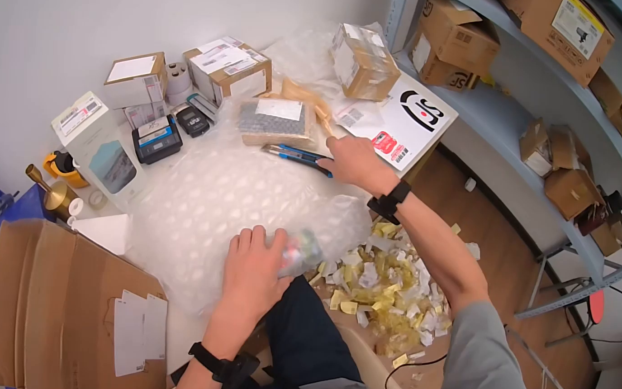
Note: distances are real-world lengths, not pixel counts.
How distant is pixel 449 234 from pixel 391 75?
411mm

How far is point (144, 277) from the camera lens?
35.1 cm

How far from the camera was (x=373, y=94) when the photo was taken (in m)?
0.68

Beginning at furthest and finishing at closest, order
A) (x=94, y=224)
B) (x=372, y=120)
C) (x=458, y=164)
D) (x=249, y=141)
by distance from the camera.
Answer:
(x=458, y=164), (x=372, y=120), (x=249, y=141), (x=94, y=224)

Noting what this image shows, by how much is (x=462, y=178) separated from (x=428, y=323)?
92.1 centimetres

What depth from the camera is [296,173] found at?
0.56 m

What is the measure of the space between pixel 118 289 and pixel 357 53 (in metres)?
0.65

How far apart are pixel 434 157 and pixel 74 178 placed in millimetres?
1712

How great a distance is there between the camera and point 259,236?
0.41 metres

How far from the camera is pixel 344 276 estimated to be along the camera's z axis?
46.21 inches

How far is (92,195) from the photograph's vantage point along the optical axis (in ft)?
1.58

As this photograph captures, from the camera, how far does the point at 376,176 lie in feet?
1.46

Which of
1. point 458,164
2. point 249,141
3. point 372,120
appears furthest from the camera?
point 458,164

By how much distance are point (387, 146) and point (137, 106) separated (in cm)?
59.3

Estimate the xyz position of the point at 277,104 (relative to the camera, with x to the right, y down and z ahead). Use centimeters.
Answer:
(-7.6, -21.2, 62.9)

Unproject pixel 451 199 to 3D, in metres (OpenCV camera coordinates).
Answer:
(0.826, 0.017, 1.481)

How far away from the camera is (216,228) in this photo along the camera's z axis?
49.9 cm

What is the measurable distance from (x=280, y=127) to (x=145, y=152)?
0.30 metres

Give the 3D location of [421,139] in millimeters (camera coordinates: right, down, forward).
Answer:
(284, -139, 662)

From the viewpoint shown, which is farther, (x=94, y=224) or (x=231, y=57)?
(x=231, y=57)

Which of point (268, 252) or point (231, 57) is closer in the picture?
point (268, 252)

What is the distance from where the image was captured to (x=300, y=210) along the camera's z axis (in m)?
0.54
